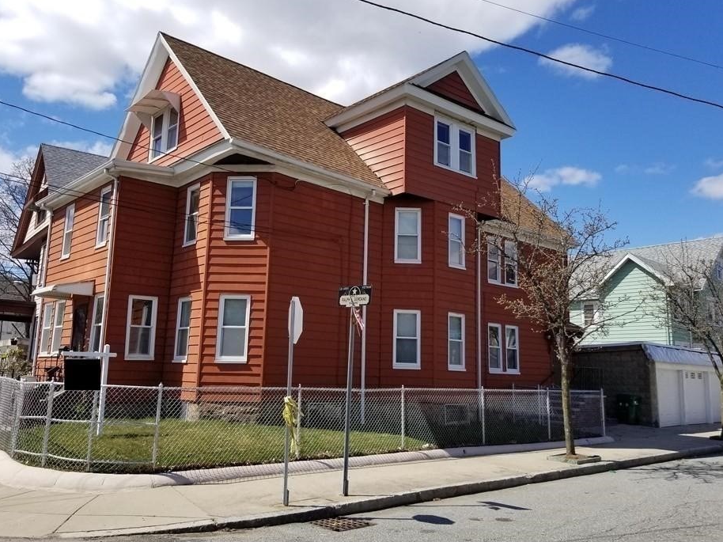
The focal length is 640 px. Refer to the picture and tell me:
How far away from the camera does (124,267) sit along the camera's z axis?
17.0 meters

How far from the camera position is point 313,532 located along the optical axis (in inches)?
306

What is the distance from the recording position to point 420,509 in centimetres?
935

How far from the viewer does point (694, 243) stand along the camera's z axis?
3691 cm

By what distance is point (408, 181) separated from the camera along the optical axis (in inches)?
732

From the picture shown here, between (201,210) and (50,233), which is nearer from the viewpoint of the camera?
(201,210)

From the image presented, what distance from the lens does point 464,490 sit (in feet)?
34.7

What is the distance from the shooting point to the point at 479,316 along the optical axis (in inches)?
794

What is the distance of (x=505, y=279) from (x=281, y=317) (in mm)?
9254

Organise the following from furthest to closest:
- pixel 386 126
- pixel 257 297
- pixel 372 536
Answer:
pixel 386 126 > pixel 257 297 > pixel 372 536

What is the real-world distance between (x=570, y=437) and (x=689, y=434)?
901 centimetres

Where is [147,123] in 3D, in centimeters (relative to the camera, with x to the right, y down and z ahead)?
(-686, -475, 2053)

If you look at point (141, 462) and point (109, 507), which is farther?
point (141, 462)

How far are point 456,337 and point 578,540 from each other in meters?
12.3

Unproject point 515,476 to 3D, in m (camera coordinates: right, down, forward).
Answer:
(2.78, 3.72, 11.64)

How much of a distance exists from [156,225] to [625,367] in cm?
1728

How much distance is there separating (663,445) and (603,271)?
554 cm

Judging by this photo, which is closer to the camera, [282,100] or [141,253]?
[141,253]

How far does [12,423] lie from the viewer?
11658 millimetres

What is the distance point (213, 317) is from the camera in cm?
1599

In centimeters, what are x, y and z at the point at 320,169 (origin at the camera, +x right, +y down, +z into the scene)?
(-108, -269, 1699)

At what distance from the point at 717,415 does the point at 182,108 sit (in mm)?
23867

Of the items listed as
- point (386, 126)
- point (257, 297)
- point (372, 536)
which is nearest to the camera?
point (372, 536)
